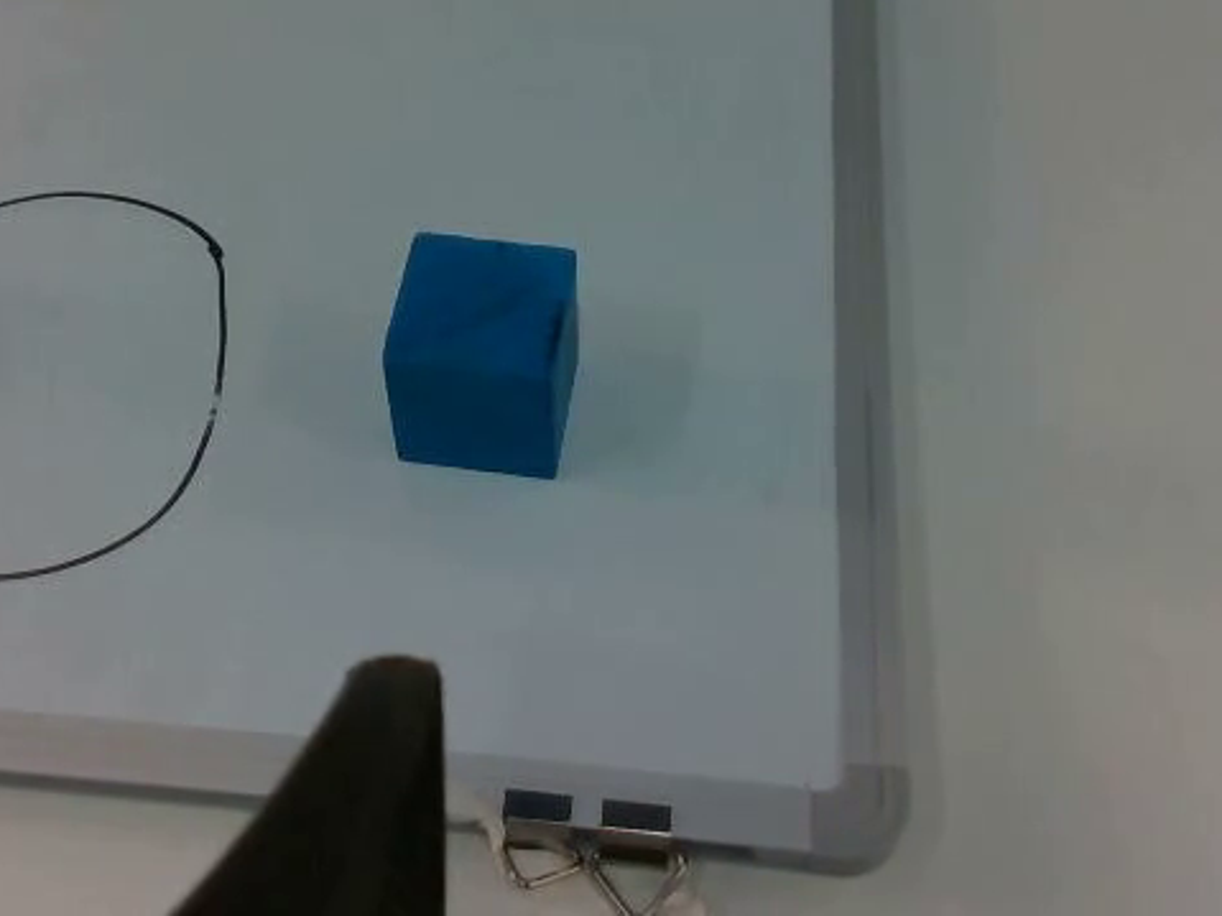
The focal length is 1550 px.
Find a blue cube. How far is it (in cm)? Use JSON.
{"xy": [480, 343], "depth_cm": 43.2}
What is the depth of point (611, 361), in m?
0.495
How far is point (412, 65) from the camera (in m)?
0.593
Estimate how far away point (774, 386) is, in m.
0.486
